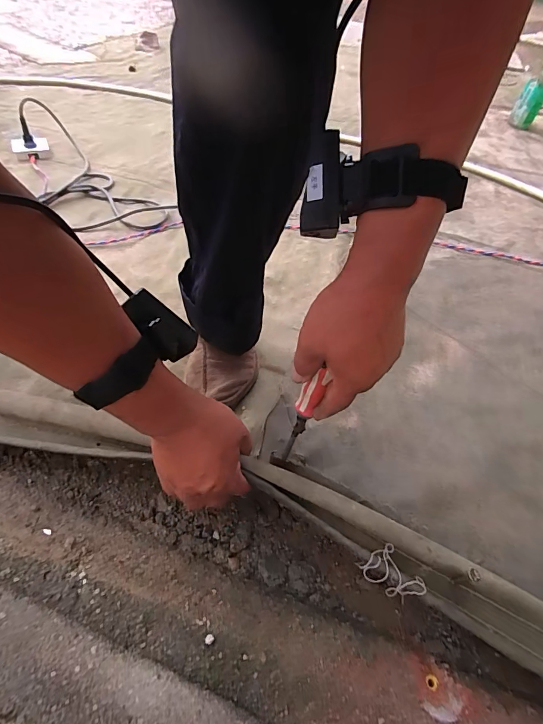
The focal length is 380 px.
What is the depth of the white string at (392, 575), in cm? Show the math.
Edge pixels: (377, 549), (418, 596)
True size: about 5.7 cm
Apparent size = sqrt((418 - 377)^2 + (596 - 549)^2) = 62 px
Distance = focal length * true size / apparent size = 380 * 5.7 / 62 = 34.9 cm
